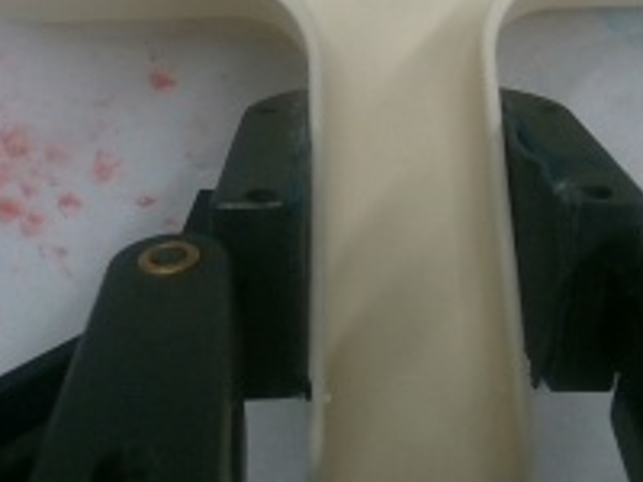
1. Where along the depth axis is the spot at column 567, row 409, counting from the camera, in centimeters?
11.1 centimeters
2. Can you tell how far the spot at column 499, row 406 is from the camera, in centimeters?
9.4 centimeters
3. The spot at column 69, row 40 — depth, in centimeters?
12.5 centimeters
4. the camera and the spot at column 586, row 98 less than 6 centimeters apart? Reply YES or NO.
NO
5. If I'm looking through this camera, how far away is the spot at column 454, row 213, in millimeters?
100 millimeters
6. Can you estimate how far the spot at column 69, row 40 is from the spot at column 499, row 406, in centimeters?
9.5 centimeters
